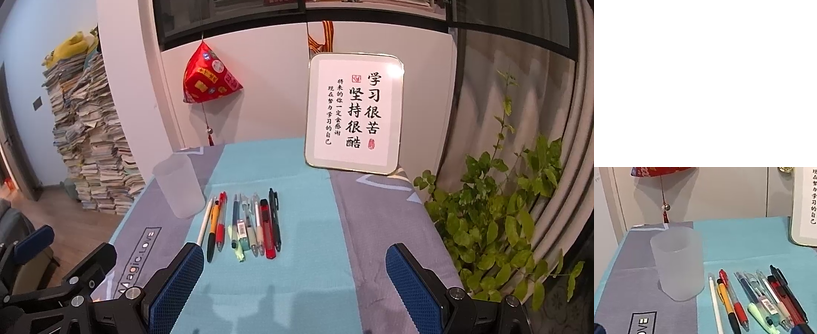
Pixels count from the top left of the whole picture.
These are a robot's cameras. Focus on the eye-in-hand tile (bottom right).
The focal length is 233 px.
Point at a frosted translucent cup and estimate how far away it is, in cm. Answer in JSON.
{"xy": [677, 266], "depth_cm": 33.2}
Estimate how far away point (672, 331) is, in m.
0.320
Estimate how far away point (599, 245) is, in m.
0.831
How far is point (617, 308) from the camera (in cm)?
36.0
